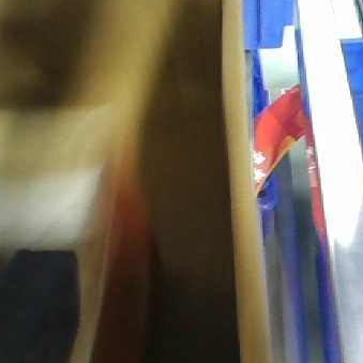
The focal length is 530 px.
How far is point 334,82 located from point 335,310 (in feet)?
0.66

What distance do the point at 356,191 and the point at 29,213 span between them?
0.22m

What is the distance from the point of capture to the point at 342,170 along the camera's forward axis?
393mm

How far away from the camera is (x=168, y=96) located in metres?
0.33

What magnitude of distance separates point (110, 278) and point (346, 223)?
0.19 metres

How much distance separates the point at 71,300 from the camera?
0.11 m

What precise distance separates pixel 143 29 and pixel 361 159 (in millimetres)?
196

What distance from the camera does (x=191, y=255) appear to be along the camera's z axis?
1.067ft

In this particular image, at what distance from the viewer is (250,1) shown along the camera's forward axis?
55.2cm

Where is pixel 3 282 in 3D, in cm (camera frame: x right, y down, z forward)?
(-3.1, 1.8, 10.0)

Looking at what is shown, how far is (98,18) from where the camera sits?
0.30 m

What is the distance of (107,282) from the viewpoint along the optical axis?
9.37 inches

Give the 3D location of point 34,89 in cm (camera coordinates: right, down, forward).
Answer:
(-9.1, -5.8, 33.9)

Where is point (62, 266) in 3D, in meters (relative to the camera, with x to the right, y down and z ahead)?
(-0.023, 0.016, 0.106)

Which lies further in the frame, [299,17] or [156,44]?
[299,17]

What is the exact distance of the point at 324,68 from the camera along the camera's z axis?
1.489ft

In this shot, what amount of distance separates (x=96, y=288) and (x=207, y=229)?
0.352ft

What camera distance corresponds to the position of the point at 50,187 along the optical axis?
299 millimetres

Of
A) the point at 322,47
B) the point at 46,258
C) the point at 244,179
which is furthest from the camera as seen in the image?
the point at 322,47

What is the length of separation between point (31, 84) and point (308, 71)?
0.24 meters

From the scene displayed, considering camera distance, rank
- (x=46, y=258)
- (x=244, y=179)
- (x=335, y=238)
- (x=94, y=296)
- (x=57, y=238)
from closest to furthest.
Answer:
(x=46, y=258) → (x=244, y=179) → (x=94, y=296) → (x=57, y=238) → (x=335, y=238)

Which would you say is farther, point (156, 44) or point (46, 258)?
point (156, 44)

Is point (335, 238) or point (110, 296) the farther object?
point (335, 238)
